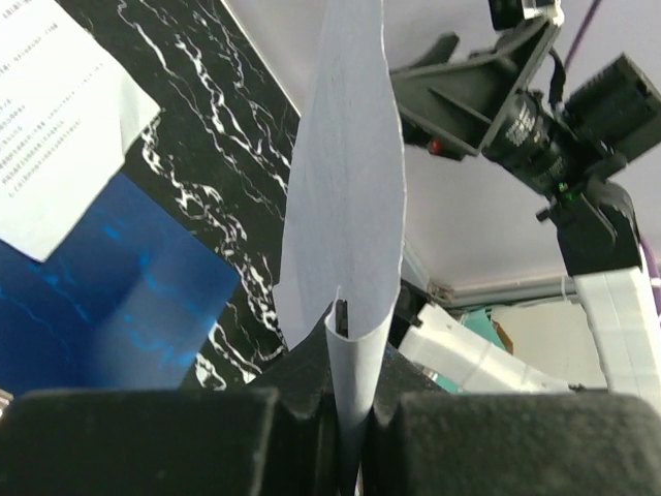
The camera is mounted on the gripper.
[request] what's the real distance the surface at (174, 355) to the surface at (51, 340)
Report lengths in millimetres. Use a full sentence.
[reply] The distance from the surface at (174, 355) to the surface at (51, 340) is 109 mm.
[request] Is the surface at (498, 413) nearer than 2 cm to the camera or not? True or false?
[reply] False.
